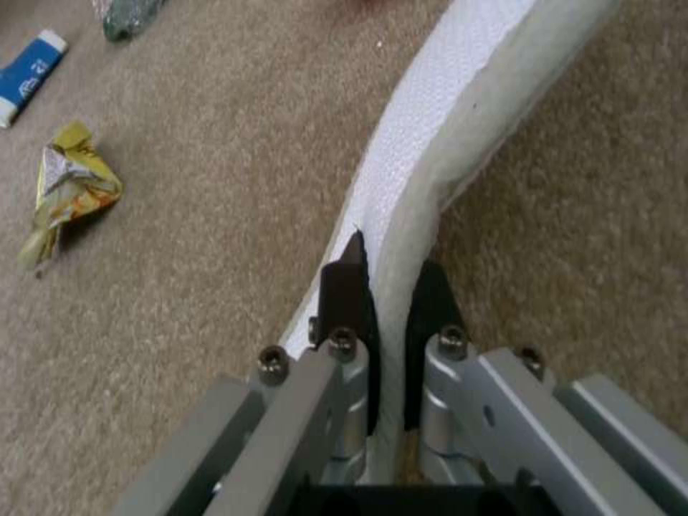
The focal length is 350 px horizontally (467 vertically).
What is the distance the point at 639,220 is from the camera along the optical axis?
0.120 meters

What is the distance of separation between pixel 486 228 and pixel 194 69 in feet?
0.917

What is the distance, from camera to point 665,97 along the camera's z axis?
0.438ft

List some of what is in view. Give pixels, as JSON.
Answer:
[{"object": "insole", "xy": [430, 144]}]

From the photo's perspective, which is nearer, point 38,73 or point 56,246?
point 56,246

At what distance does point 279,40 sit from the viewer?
26.7cm

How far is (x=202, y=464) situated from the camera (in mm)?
63

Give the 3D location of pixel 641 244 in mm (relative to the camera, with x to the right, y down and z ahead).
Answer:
(103, -3, 117)

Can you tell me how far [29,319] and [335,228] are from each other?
0.245 meters

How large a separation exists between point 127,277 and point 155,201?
4.6 cm

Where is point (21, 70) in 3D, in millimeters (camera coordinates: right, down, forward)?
(-436, -189, 462)

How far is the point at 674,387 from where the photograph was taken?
0.329 ft

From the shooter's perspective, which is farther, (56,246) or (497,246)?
(56,246)

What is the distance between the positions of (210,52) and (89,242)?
0.514ft

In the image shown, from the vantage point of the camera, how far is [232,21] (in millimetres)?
314

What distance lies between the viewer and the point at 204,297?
19.0 centimetres

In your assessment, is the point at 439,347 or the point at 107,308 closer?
the point at 439,347

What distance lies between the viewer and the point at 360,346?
3.65 inches
